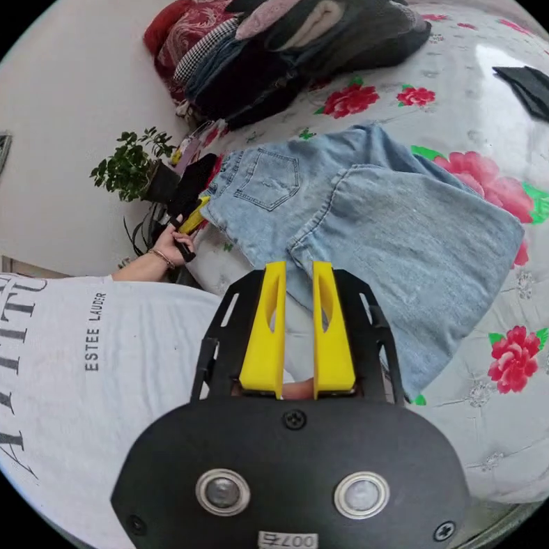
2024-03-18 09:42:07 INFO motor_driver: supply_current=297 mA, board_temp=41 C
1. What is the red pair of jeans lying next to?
The jeans are light blue, not red; they lie near a pile of clothes.
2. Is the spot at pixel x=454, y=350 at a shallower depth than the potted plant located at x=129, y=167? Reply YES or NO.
YES.
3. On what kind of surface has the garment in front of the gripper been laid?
It has been laid on a padded, bed-like surface with a pale floral covering.
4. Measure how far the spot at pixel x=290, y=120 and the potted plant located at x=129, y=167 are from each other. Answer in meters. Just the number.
0.750
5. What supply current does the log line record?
The log line records a supply current of 297 mA.
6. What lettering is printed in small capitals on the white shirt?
The small capitals on the white shirt read "ESTEE LAUDER".
